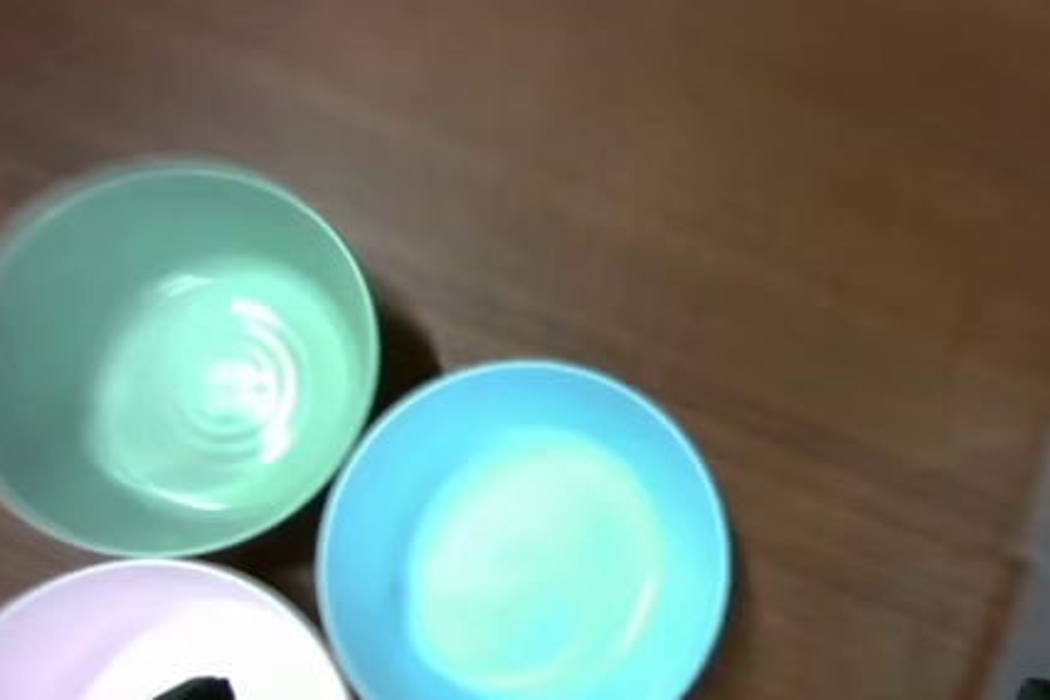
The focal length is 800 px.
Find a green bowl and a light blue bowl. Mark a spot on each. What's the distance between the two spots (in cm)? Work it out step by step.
Green bowl: pixel (163, 346), depth ≈ 28.0 cm
Light blue bowl: pixel (523, 541), depth ≈ 28.1 cm
Gap in the image plane ≈ 14.4 cm
Depth gap = 28.1 - 28.0 = 0.1 cm
Total distance = √(gap in the image plane² + depth gap²) = √(14.4² + 0.1²) = 14.4 cm
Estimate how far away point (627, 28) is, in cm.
32.3
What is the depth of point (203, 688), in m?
0.089
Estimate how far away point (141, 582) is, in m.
0.233
